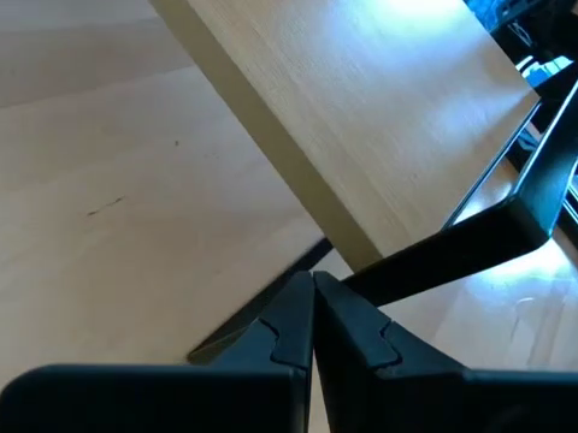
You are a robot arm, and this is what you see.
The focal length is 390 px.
1. Can you estimate how far the spot at pixel (77, 330) is from the spot at pixel (508, 327)?
[a] 6.7 inches
[b] 14.6 inches
b
2. Between the spot at pixel (508, 327) and the spot at pixel (90, 126), which is nearer the lens?
[a] the spot at pixel (90, 126)
[b] the spot at pixel (508, 327)
a
3. Estimate the distance between the camera and the spot at pixel (45, 193).
[a] 7.8 inches
[b] 1.9 inches
[c] 1.0 inches
[d] 3.9 inches
a
4. Need depth of the spot at pixel (174, 110) from the camera.
[a] 7.4 inches
[b] 15.1 inches
[c] 10.6 inches
c
5. Tell me which of the spot at pixel (77, 330) and the spot at pixel (519, 367) sits nearer to the lens.
[a] the spot at pixel (77, 330)
[b] the spot at pixel (519, 367)
a
